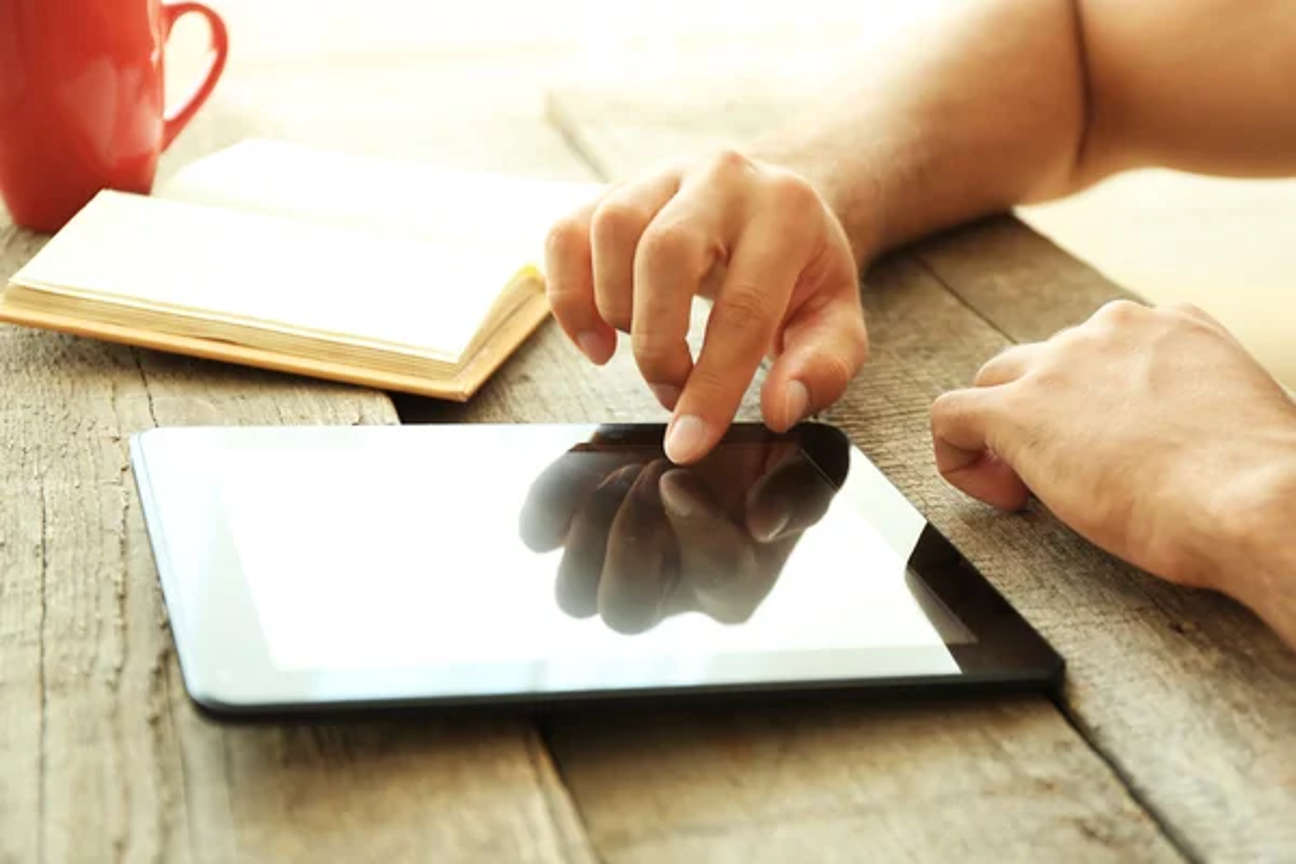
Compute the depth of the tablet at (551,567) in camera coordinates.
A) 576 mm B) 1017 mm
A)
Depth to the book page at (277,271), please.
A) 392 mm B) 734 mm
B)
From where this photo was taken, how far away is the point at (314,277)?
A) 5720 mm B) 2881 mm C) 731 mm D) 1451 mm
C)
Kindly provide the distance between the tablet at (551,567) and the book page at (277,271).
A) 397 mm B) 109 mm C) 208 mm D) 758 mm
C)
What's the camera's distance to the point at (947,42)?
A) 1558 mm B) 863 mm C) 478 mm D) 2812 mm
B)
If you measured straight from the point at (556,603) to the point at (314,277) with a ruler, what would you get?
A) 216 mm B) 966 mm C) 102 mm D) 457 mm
A)
